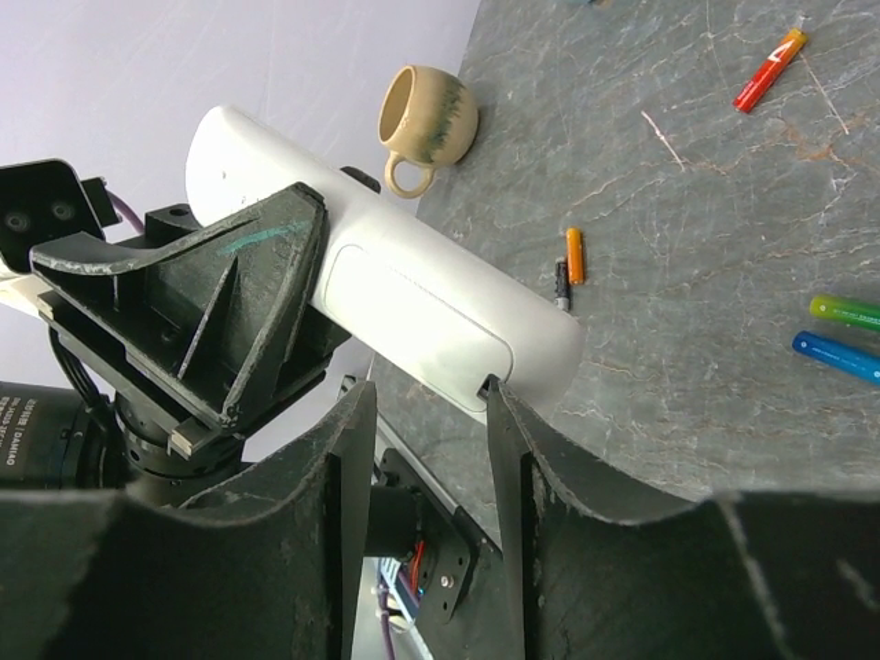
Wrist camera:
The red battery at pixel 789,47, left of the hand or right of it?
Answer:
right
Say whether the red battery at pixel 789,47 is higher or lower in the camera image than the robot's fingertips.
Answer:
higher
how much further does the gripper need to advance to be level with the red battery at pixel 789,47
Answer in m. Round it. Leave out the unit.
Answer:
0.21
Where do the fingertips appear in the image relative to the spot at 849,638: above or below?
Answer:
above
